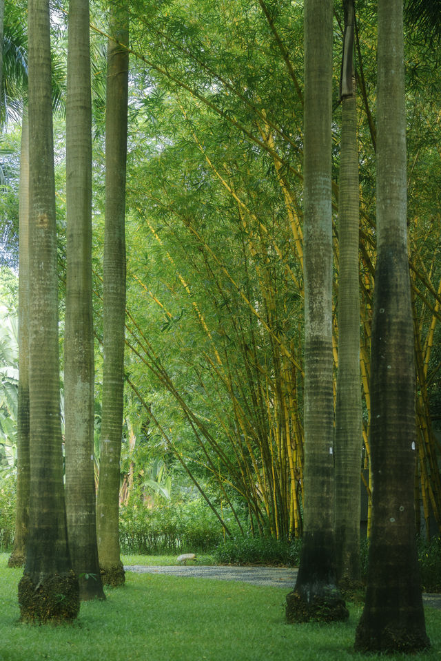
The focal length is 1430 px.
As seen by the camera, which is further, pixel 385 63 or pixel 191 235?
pixel 191 235

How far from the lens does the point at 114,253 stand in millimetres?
14008

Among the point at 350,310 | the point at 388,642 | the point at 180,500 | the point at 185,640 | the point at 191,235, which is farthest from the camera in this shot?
the point at 180,500

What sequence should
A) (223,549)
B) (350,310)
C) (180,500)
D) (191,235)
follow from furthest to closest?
(180,500), (223,549), (191,235), (350,310)

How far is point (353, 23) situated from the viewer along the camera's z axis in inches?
395

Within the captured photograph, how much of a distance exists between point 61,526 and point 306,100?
3408 millimetres

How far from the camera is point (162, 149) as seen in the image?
18141mm

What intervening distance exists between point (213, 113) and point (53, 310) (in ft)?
22.6

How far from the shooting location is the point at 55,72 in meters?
19.2

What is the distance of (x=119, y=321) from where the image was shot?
14062 mm

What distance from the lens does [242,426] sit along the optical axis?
19.6 metres

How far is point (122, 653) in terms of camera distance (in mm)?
7910

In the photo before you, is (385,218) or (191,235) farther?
(191,235)

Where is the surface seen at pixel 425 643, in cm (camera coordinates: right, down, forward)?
(106, 162, 740)

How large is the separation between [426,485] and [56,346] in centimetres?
631

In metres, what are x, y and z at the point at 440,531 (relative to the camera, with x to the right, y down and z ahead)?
(2.27, 2.07, 14.75)

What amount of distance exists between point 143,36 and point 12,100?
7.93 metres

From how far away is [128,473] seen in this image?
33.5 meters

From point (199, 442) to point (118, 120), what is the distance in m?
6.43

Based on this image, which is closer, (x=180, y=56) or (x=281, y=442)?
(x=180, y=56)

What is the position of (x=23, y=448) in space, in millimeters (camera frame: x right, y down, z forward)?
(-2448, 1465, 17734)

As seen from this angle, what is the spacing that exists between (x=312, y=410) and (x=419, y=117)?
5261mm

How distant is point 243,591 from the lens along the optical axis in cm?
1330
